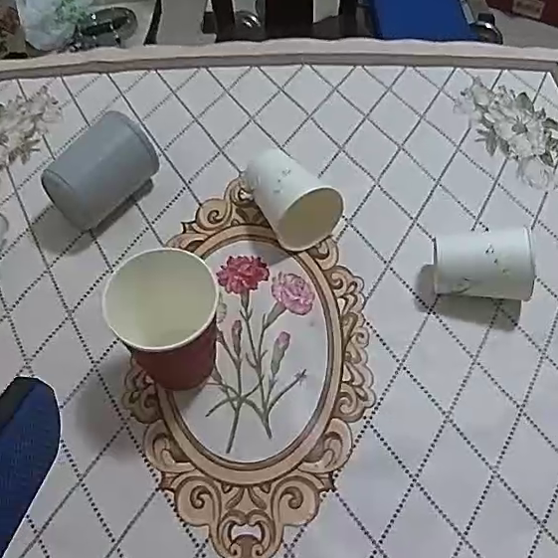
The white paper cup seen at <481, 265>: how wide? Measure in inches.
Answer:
2.3 in
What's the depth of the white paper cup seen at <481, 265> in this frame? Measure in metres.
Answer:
0.522 m
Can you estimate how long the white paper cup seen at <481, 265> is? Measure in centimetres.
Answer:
9.0 cm
